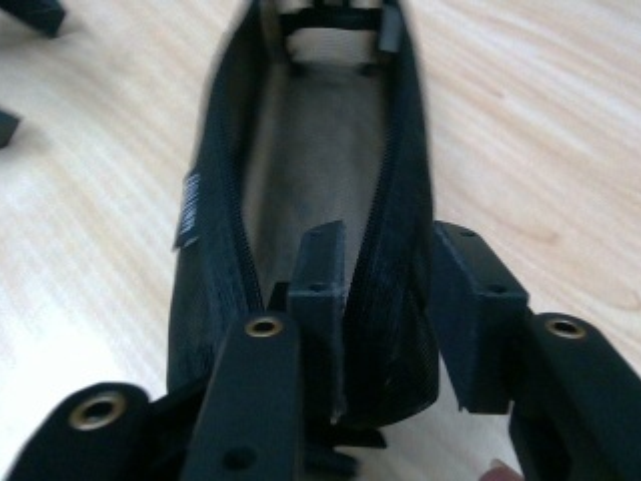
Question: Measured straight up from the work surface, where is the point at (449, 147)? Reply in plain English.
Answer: Its height is 0.0 cm.

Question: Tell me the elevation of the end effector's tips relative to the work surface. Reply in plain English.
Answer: The drop is 6.3 cm.

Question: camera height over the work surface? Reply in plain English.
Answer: It's 16.2 cm up.

